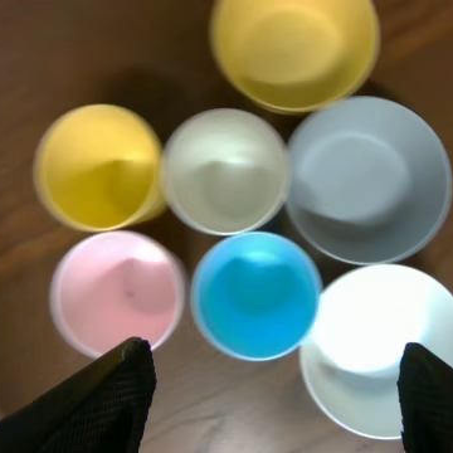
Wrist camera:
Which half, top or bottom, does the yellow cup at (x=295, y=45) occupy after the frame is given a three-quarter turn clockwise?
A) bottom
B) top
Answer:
B
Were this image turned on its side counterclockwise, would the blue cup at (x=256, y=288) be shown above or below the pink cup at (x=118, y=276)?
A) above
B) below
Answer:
A
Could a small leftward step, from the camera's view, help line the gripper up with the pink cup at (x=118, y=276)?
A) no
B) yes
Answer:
B
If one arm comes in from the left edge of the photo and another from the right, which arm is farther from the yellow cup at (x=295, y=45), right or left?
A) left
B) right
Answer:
A
